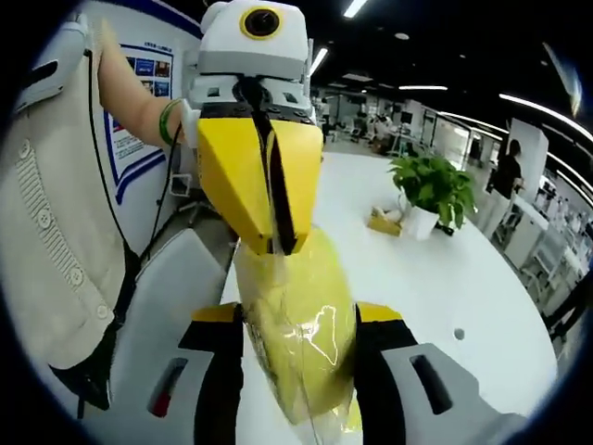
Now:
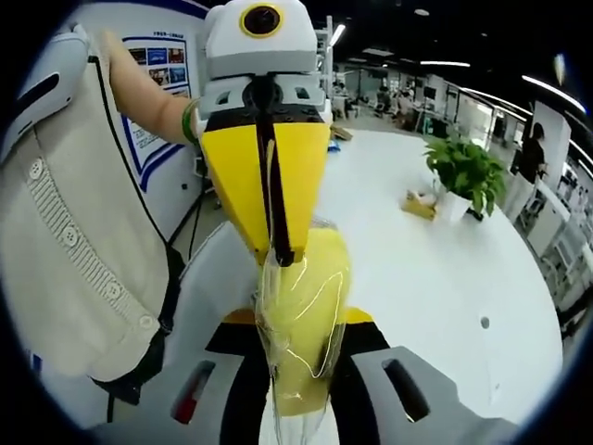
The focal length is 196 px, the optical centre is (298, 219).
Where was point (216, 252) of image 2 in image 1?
[174, 258]
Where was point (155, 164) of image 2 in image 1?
[131, 177]
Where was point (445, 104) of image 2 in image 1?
[421, 128]
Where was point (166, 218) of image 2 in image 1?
[138, 232]
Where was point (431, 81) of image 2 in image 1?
[408, 106]
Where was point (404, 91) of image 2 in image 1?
[381, 116]
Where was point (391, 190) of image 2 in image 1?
[357, 209]
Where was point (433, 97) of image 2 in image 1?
[409, 122]
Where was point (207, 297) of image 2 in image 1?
[162, 301]
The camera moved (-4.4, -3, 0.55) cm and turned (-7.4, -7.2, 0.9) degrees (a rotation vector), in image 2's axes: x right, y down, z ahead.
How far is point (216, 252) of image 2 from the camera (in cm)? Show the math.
Same point in image 1: (174, 258)
Lens distortion: too large to triangulate
Estimated depth ≈ 38.3 cm
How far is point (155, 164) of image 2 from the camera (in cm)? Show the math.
Same point in image 1: (131, 177)
Lens distortion: too large to triangulate
Estimated depth ≈ 133.0 cm
